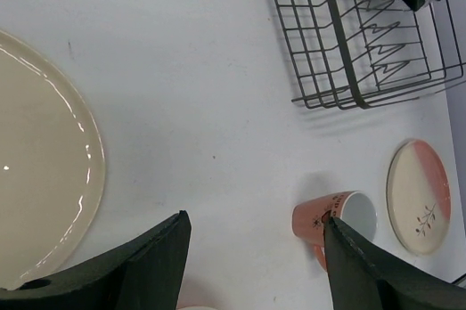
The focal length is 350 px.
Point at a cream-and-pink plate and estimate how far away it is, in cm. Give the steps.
Pixel: (418, 183)
Opposite edges: (418, 140), (418, 254)
Apparent span = 254 - 140 = 114 px
Actual span ≈ 20.6 cm
Depth = focal length · actual span / apparent span = 350 · 20.6 / 114 = 63.2 cm
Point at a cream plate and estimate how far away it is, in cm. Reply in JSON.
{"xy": [45, 159], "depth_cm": 27.0}
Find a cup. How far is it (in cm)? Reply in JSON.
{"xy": [353, 207], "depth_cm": 40.4}
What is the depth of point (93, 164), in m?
0.291
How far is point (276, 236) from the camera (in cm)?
41.9
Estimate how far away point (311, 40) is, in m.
0.486
